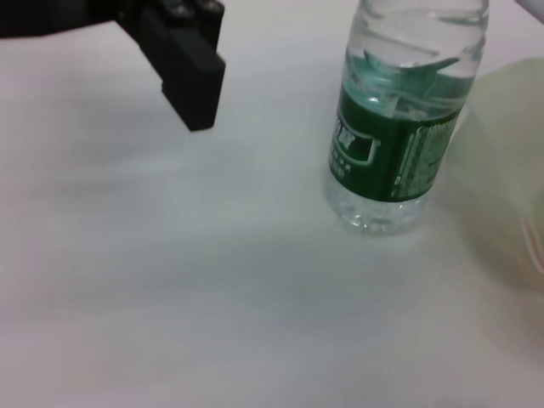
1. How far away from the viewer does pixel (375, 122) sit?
237 mm
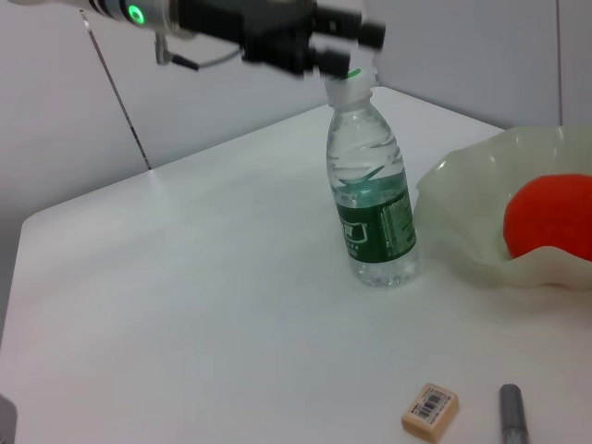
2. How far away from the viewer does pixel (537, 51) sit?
582 mm
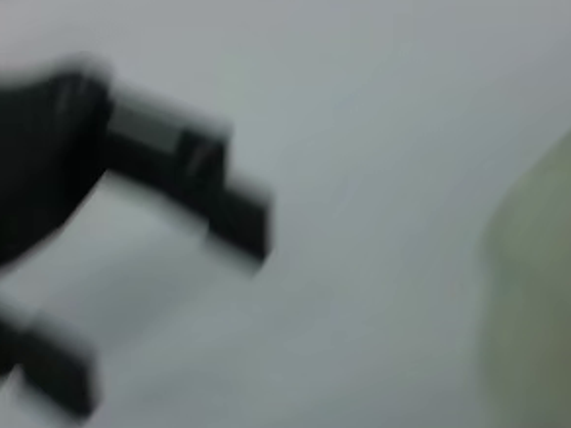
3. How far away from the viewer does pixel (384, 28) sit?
632 mm
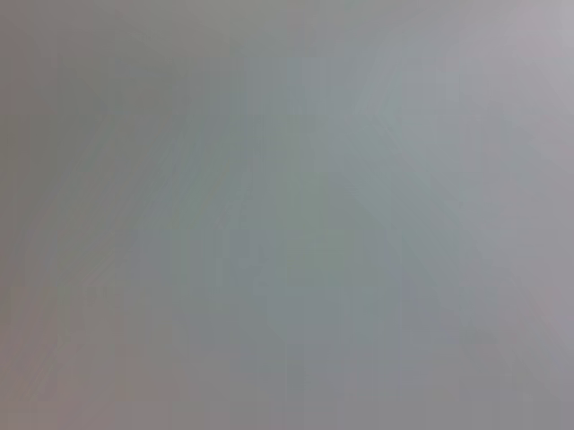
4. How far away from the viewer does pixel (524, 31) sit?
406 mm
